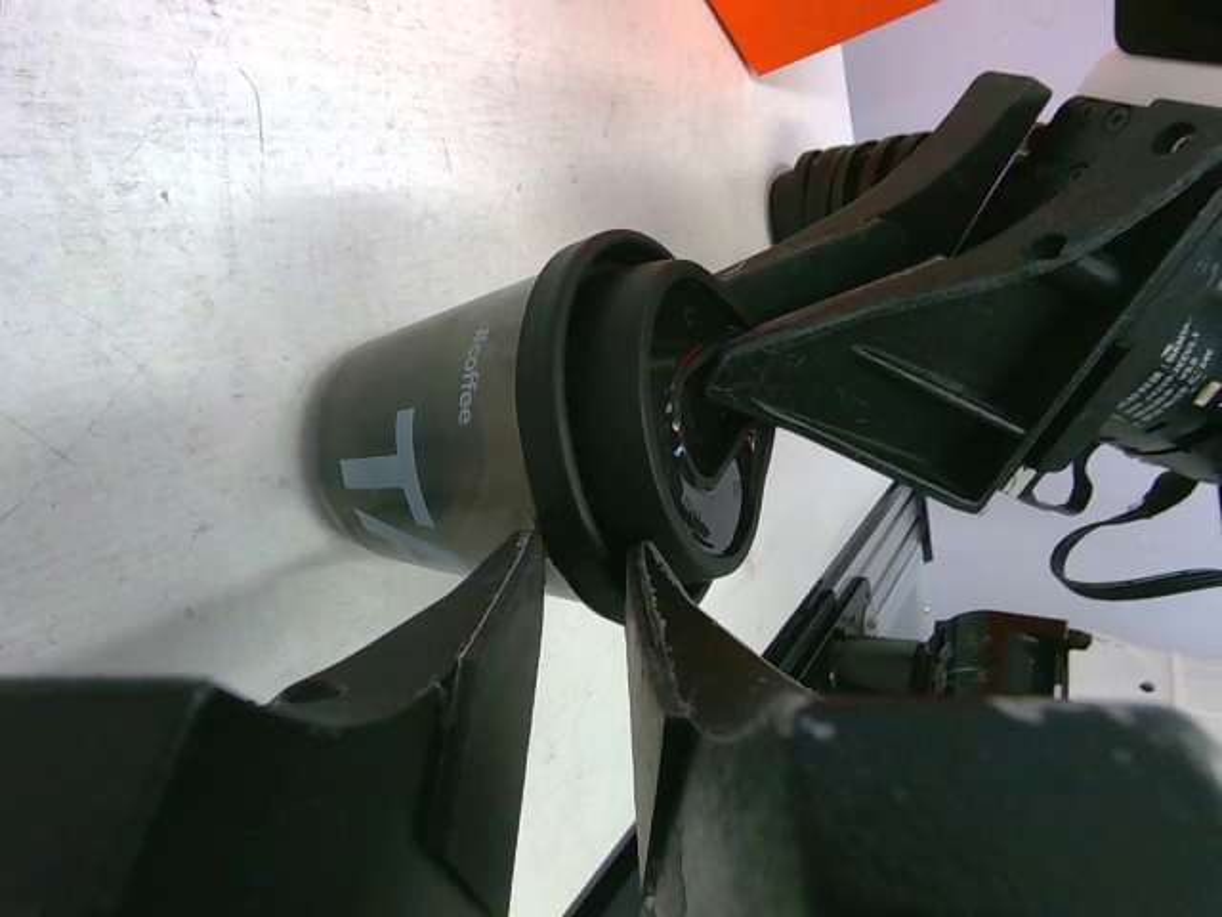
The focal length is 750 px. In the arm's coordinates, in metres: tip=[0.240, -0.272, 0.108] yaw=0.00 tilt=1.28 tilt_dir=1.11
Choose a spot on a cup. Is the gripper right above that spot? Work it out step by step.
Cup: pixel (421, 440)
Where the gripper would land: (581, 553)
Error right in the picture: about -0.010 m
Error up in the picture: about 0.025 m
Picture right, in the arm's axes = (cos(yaw), sin(yaw)) = (cos(0.00), sin(0.00)) = (1.000, 0.000)
Picture up, in the arm's axes = (-sin(yaw), cos(yaw)) = (0.000, 1.000)
Move = error right * picture right + error up * picture up = -0.010 * (1.000, 0.000) + 0.025 * (0.000, 1.000) = (-0.010, 0.025) m
New position = tip + move = (0.240, -0.272) + (-0.010, 0.025) = (0.230, -0.247) m
Distance to move = sqrt((-0.010)^2 + 0.025^2) = 0.027 m
Lined up (within 0.02 m)? 0.027 >= 0.02, so no
